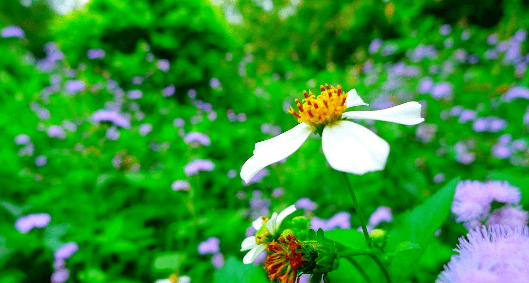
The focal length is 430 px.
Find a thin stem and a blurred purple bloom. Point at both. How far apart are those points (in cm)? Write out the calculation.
Thin stem: pixel (358, 210), depth ~ 7.1 cm
Blurred purple bloom: pixel (111, 117), depth ~ 23.5 cm
Difference in the image plane ~ 10.1 cm
Depth difference = 23.5 - 7.1 = 16.4 cm
Total distance = sqrt(difference in the image plane**2 + depth difference**2) = sqrt(10.1**2 + 16.4**2) = 19.3 cm
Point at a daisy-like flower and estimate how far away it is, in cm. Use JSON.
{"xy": [334, 133], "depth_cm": 7.3}
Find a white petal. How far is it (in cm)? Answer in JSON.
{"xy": [391, 113], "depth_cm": 7.5}
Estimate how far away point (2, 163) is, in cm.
26.8
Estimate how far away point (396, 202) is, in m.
0.217
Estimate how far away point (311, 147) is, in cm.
27.9
